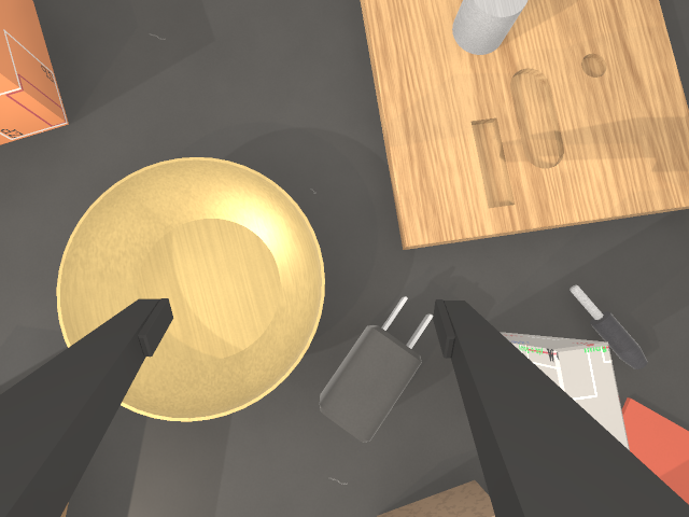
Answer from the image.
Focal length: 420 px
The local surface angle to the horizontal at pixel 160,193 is 49 degrees.
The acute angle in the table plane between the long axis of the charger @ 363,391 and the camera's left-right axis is 55 degrees.
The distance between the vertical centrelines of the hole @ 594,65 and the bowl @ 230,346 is 20.7 cm.
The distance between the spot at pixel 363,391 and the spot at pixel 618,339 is 11.6 cm.
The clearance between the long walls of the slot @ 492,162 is 1.2 cm.
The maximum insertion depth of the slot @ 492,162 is 0.5 cm.
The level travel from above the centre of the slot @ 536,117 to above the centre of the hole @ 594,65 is 4.0 cm.
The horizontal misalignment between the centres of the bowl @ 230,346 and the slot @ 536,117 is 16.8 cm.
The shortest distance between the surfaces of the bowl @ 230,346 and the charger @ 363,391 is 1.6 cm.
